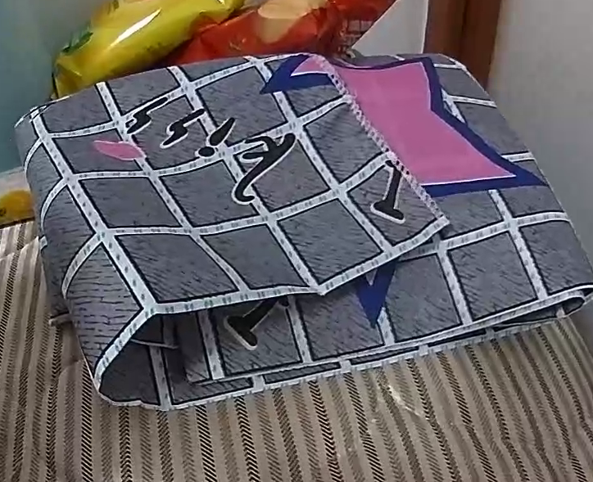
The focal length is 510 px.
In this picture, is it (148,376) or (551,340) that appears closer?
(148,376)

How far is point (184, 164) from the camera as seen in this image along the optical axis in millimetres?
240

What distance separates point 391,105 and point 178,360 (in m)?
0.172

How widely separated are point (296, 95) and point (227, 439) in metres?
0.172

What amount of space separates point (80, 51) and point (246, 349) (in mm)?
253

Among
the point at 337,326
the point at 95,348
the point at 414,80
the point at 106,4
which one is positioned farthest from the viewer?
the point at 106,4

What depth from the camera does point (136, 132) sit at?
0.244 m

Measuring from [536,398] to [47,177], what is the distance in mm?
243

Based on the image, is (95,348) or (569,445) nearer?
(95,348)

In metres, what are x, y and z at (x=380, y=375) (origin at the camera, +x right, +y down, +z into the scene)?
(0.037, 0.057, 0.213)

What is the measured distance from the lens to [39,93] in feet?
1.007

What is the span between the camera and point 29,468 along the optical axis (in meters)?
0.164

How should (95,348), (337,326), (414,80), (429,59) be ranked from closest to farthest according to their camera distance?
1. (95,348)
2. (337,326)
3. (414,80)
4. (429,59)

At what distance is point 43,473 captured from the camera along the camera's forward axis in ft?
0.536

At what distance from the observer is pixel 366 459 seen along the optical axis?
18.1 centimetres

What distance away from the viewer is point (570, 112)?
373mm

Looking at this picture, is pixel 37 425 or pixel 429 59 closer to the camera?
pixel 37 425

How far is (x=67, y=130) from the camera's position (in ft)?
0.769

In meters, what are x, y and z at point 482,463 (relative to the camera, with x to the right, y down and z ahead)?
(0.080, 0.085, 0.183)

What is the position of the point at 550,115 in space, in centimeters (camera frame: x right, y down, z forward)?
(22.5, -12.2, 39.9)

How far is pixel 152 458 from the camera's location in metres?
0.173

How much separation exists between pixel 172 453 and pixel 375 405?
0.086 m

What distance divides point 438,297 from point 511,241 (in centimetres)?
4.8
